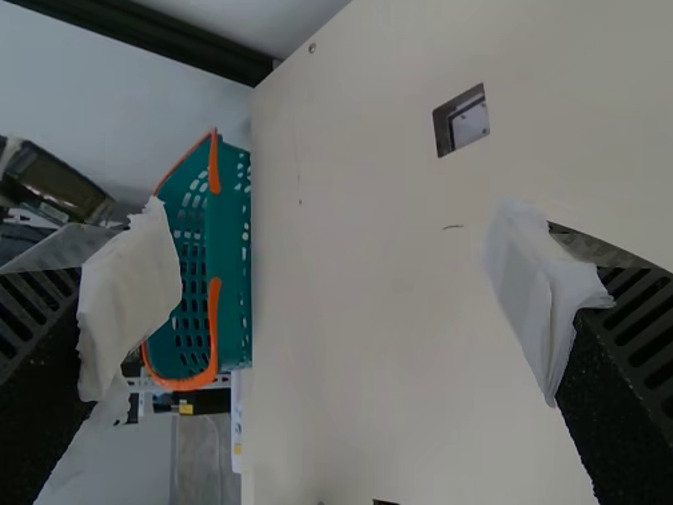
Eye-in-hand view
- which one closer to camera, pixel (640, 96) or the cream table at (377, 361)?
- Pixel (640, 96) sits closer.
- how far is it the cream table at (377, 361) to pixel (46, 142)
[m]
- Estimated: 0.890 m.
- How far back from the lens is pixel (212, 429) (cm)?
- I'd estimate 247.9 cm.
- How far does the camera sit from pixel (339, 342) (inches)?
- 23.1 in or so.
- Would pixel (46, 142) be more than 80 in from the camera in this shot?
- nope
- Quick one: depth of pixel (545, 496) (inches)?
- Maybe 14.9 in.
